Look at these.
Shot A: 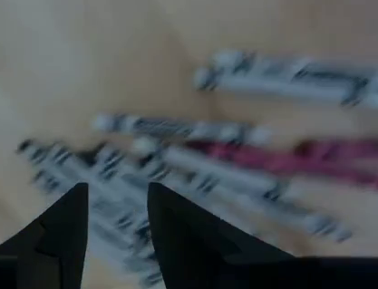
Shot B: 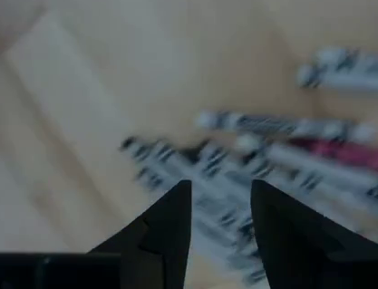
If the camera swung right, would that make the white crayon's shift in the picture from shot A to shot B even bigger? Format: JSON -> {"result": "no"}
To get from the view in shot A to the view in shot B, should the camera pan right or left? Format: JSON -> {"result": "left"}
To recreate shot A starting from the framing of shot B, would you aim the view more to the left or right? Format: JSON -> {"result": "right"}
